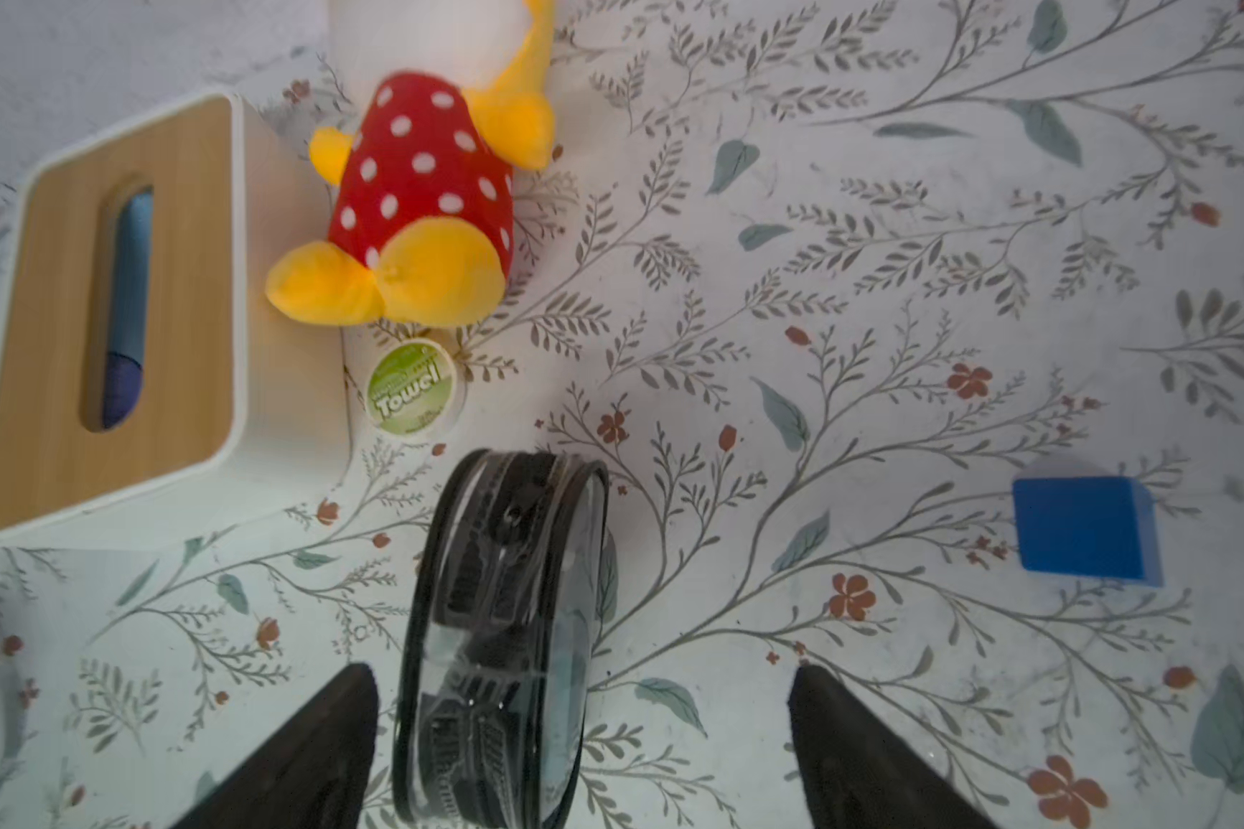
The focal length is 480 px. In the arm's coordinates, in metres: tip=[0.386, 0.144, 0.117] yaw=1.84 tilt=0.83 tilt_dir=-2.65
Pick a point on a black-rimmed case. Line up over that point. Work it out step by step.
Black-rimmed case: pixel (506, 642)
Where the gripper would land: (646, 654)
Offset right in the picture: about -0.024 m
Offset up in the picture: about 0.008 m
Picture right, in the arm's axes = (cos(yaw), sin(yaw)) = (cos(1.84), sin(1.84)) = (-0.266, 0.964)
Picture up, in the arm's axes = (-sin(yaw), cos(yaw)) = (-0.964, -0.266)
Move = offset right * picture right + offset up * picture up = -0.024 * (-0.266, 0.964) + 0.008 * (-0.964, -0.266) = (-0.001, -0.025) m
Target = tip + move = (0.386, 0.144) + (-0.001, -0.025) = (0.385, 0.119) m
Length of the move = sqrt((-0.001)^2 + (-0.025)^2) = 0.025 m
Lined up before the move (within 0.02 m)? 0.025 >= 0.02, so no
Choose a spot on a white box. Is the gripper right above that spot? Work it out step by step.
White box: pixel (110, 320)
Where the gripper would land: (646, 654)
Offset right in the picture: about -0.220 m
Offset up in the picture: about 0.123 m
Picture right, in the arm's axes = (cos(yaw), sin(yaw)) = (cos(1.84), sin(1.84)) = (-0.266, 0.964)
Picture up, in the arm's axes = (-sin(yaw), cos(yaw)) = (-0.964, -0.266)
Move = offset right * picture right + offset up * picture up = -0.220 * (-0.266, 0.964) + 0.123 * (-0.964, -0.266) = (-0.060, -0.245) m
Target = tip + move = (0.386, 0.144) + (-0.060, -0.245) = (0.326, -0.101) m
Length of the move = sqrt((-0.060)^2 + (-0.245)^2) = 0.252 m
Lined up (within 0.02 m)? 0.252 >= 0.02, so no
